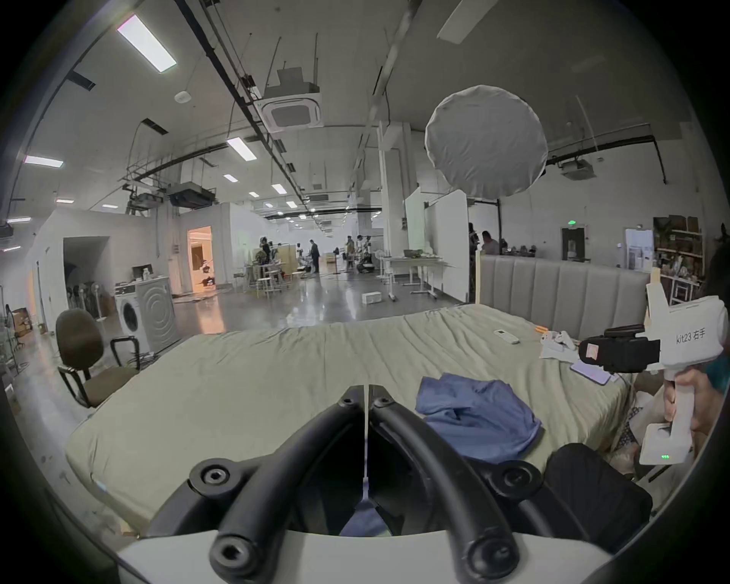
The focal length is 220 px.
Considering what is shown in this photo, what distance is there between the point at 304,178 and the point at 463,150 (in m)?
8.02

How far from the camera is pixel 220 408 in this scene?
0.49 metres

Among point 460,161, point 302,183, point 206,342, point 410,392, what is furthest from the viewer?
point 302,183

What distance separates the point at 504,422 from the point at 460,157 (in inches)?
59.63

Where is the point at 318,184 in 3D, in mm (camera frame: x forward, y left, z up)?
(7768, 1861, 4313)

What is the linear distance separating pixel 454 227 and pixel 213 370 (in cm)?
348.6

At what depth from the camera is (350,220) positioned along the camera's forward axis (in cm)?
788.7

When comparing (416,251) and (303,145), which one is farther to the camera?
(303,145)

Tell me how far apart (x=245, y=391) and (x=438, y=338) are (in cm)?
81.3

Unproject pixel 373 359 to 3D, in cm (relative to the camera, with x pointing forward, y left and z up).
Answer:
(80.6, -3.0, -25.6)

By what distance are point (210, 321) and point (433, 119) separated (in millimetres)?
4291

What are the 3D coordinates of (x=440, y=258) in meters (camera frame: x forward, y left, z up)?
(3.763, -1.374, 0.632)

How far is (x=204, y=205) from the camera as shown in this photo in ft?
18.78

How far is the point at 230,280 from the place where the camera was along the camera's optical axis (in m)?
6.32

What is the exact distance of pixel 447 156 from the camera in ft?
4.06

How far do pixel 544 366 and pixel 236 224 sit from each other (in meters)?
8.10

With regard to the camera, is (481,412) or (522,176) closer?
(481,412)

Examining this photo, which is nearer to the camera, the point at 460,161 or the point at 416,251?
the point at 460,161

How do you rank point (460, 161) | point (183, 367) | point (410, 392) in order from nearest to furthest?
point (410, 392), point (183, 367), point (460, 161)

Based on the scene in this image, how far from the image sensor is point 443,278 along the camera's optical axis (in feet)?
12.47

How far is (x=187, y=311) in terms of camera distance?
12.905ft

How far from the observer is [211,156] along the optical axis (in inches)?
196.39

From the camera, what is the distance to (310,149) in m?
6.72
